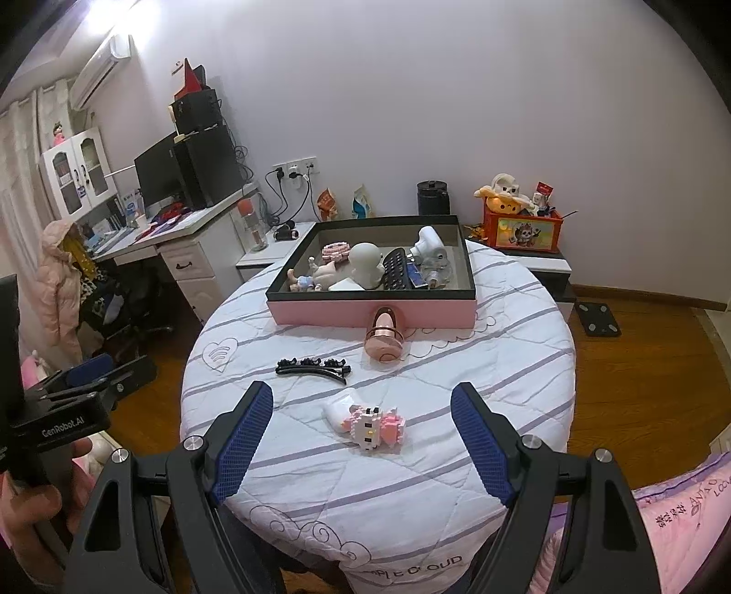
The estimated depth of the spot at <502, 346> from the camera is 31.4 cm.
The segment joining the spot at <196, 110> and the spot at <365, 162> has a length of 86.1 cm.
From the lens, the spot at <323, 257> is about 50.2 cm away.
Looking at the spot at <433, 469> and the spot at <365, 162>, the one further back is the spot at <365, 162>.
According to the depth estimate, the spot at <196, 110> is 87.0 cm from the camera.
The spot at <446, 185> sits 108.8 cm from the camera.
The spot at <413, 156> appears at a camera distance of 111.3 cm.
